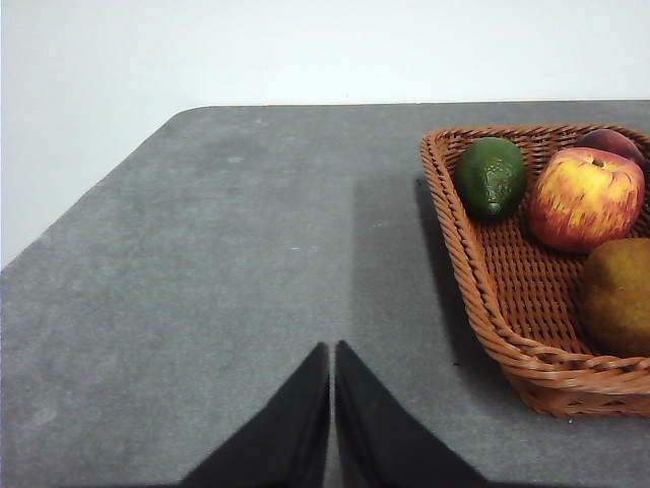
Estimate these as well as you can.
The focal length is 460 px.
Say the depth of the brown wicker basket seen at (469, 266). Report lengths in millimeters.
~249 millimetres
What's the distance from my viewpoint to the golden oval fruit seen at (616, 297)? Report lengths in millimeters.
~240 millimetres
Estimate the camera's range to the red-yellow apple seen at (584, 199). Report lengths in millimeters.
~301 millimetres
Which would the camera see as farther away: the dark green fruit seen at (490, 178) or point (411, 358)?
the dark green fruit seen at (490, 178)
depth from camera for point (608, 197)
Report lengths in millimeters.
~296 millimetres
